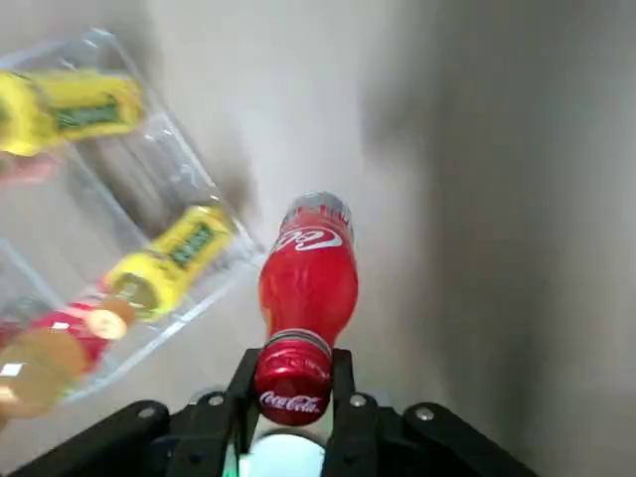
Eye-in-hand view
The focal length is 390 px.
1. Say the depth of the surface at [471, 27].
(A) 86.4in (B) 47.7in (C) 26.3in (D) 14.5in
D
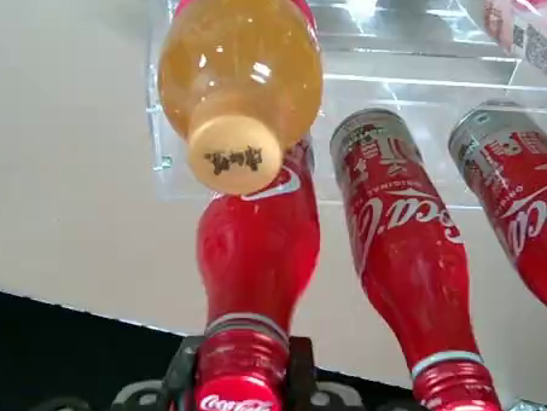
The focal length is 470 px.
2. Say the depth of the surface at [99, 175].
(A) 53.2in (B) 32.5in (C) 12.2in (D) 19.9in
D
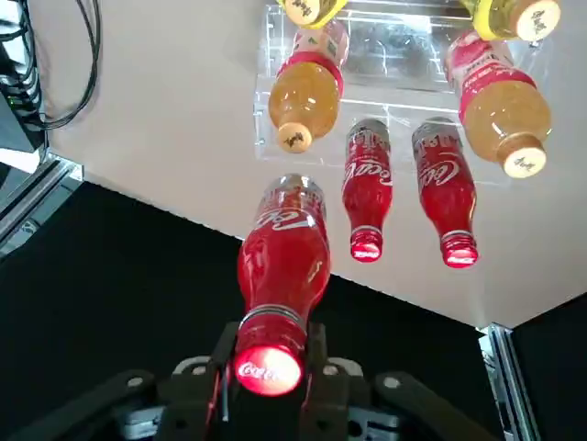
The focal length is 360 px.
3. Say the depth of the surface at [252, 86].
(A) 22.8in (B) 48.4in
A
